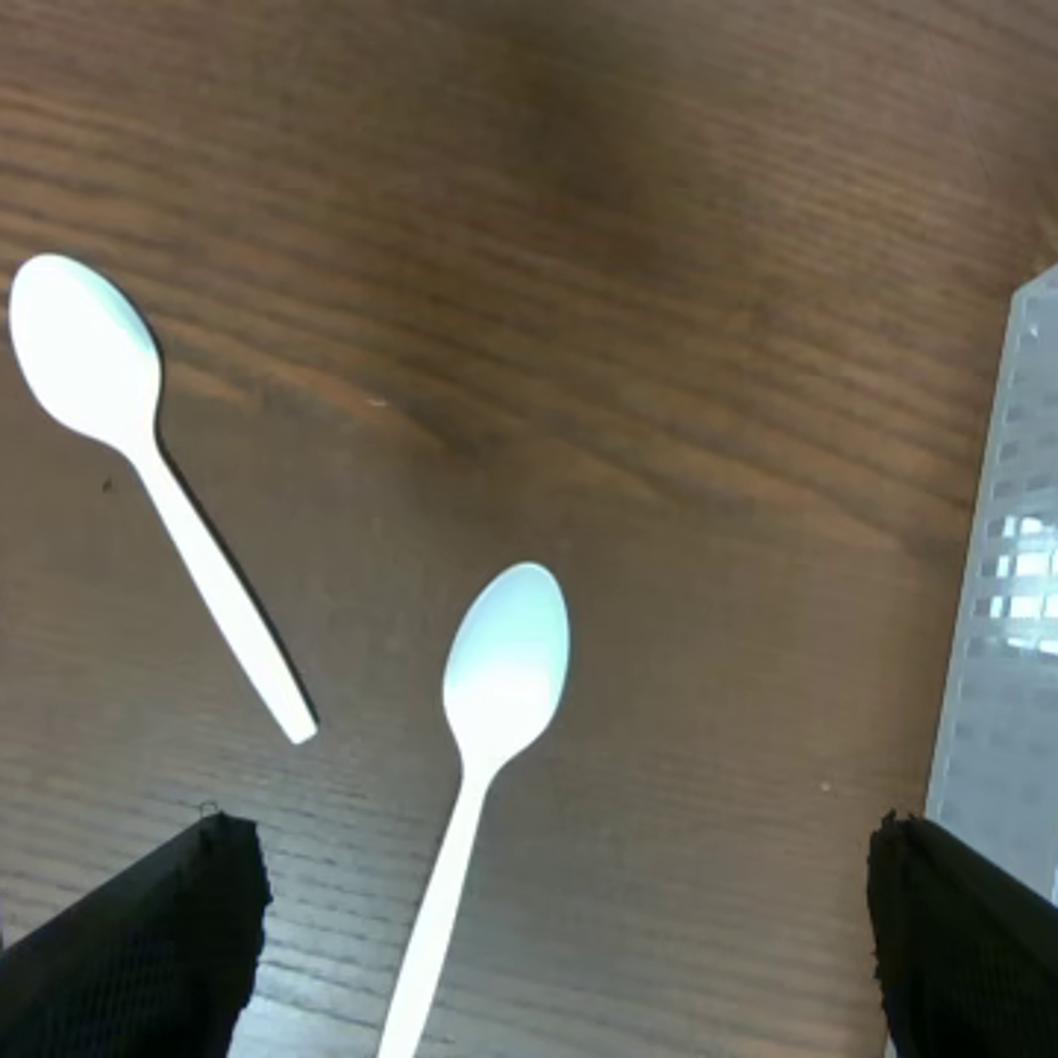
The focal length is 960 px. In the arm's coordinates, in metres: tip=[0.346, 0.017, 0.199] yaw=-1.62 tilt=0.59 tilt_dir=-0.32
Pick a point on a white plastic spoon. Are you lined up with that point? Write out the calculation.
White plastic spoon: at (506, 665)
Where the gripper would land: (434, 706)
Gap right in the image ≈ 0.022 m
Gap up in the image ≈ 0.013 m
Image right, in the arm's axes = (cos(yaw), sin(yaw)) = (cos(-1.62), sin(-1.62)) = (-0.049, -0.999)
Image up, in the arm's axes = (-sin(yaw), cos(yaw)) = (0.999, -0.049)
Move = gap right * image right + gap up * image up = 0.022 * (-0.049, -0.999) + 0.013 * (0.999, -0.049) = (0.012, -0.023) m
New position = tip + move = (0.346, 0.017) + (0.012, -0.023) = (0.358, -0.006) m
Length of the move = sqrt(0.012^2 + (-0.023)^2) = 0.026 m
Lined up (within 0.02 m)? 0.026 >= 0.02, so no
